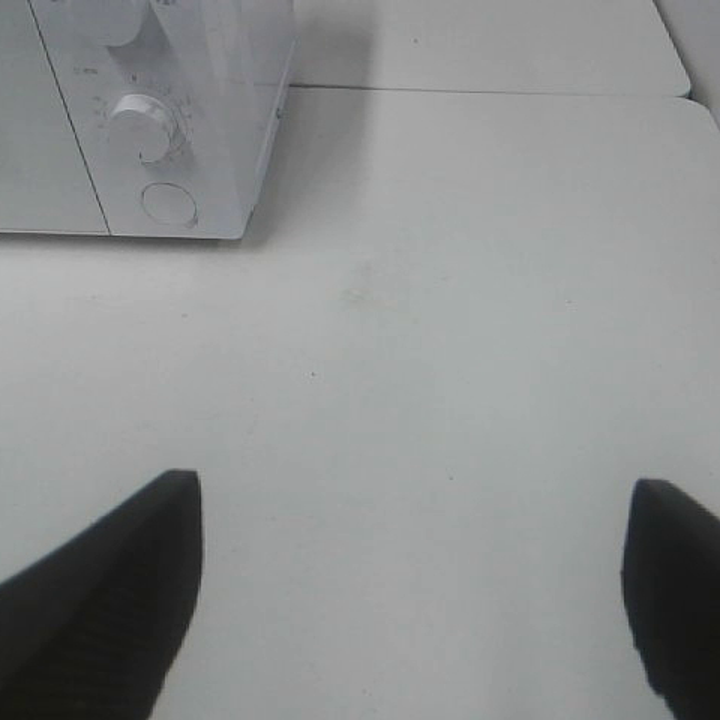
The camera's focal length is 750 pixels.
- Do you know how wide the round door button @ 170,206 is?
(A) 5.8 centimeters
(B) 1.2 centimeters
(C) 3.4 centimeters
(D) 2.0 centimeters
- (C) 3.4 centimeters
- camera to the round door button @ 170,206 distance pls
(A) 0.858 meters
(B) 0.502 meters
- (B) 0.502 meters
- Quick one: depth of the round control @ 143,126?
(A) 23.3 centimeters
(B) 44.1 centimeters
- (B) 44.1 centimeters
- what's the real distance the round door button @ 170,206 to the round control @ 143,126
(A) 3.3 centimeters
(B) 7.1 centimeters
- (B) 7.1 centimeters
